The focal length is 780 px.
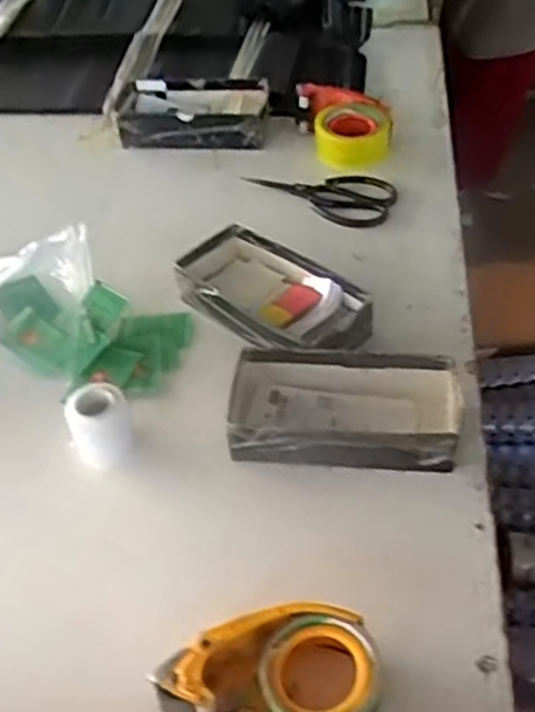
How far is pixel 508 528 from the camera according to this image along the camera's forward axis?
45.68 inches

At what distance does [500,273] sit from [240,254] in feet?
1.94

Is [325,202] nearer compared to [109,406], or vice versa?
[109,406]

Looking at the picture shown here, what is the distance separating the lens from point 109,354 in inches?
34.45

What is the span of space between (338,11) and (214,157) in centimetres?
71.7

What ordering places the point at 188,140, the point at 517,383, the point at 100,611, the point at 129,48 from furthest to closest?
the point at 129,48, the point at 517,383, the point at 188,140, the point at 100,611

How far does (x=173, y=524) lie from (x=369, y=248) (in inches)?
18.92

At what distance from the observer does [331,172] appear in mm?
1171

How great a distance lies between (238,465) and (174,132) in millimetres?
646

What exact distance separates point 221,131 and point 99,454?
24.66 inches

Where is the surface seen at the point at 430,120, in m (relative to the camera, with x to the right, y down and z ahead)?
(0.263, -0.381, 1.264)

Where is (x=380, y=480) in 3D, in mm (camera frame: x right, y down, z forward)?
(108, 119, 743)

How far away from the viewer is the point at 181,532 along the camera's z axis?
72.0cm

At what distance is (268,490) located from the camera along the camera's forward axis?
74.6 cm

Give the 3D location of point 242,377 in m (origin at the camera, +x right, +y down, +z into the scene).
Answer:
(-0.026, 0.023, 0.818)

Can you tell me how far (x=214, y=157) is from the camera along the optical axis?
3.908 feet

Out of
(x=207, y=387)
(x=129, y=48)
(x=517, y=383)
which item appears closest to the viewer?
(x=207, y=387)

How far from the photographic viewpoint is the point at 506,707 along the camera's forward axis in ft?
1.91

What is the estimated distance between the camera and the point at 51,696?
619mm

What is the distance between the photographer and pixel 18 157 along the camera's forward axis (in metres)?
1.28

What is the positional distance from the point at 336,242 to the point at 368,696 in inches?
25.28

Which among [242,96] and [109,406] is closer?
[109,406]

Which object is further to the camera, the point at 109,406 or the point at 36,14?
the point at 36,14
